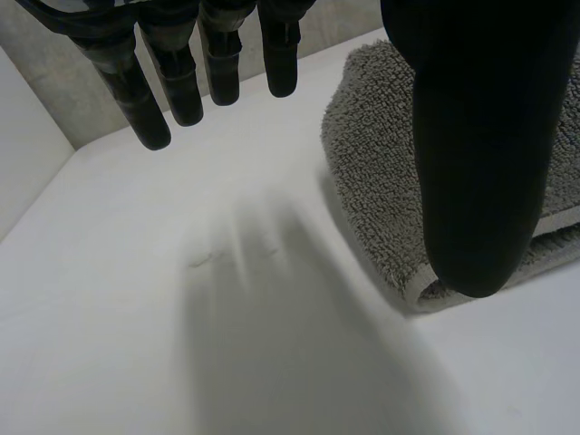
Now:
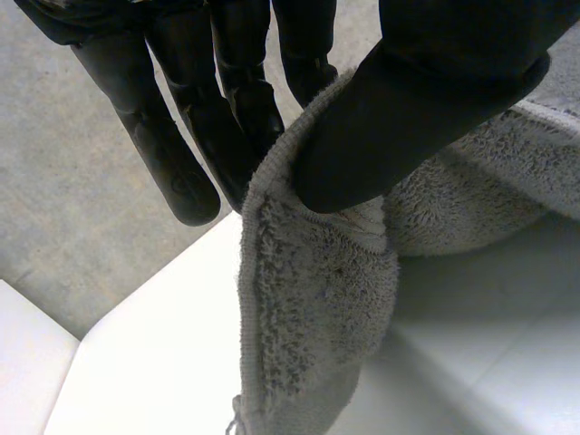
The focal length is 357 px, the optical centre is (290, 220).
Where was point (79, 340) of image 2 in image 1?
[74, 149]
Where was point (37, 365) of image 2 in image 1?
[40, 151]
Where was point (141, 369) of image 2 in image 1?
[122, 170]
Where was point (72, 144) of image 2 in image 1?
out of view
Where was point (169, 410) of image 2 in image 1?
[135, 191]
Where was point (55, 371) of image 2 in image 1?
[53, 162]
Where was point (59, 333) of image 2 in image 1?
[60, 137]
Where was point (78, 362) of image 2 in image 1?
[72, 163]
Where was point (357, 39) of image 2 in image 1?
out of view
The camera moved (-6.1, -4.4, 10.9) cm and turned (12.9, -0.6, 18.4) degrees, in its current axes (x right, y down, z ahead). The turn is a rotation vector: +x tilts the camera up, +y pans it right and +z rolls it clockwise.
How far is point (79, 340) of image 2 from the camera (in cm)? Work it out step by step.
Match in image 1: (74, 149)
Lens distortion: small
Corrected for the turn = (74, 149) rotated by (-12.9, 0.6, -18.4) degrees = (80, 300)
Parallax in y = 300 - 340 = -40 px
Pixels from centre = 300 - 220 = 80 px
Depth = (focal length * move down - pixels from centre * move ahead) / parallax = (357 * (-4.4) - 80 * 10.9) / (-40) = (-1570.8 - 872) / (-40) = -2442.8 / (-40) = 61.1 cm
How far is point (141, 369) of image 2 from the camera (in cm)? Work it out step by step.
Match in image 1: (122, 170)
Lens distortion: small
Corrected for the turn = (122, 170) rotated by (-12.9, 0.6, -18.4) degrees = (130, 305)
Parallax in y = 305 - 369 = -64 px
Pixels from centre = 305 - 220 = 85 px
Depth = (focal length * move down - pixels from centre * move ahead) / parallax = (357 * (-4.4) - 85 * 10.9) / (-64) = (-1570.8 - 926.5) / (-64) = -2497.3 / (-64) = 39.0 cm
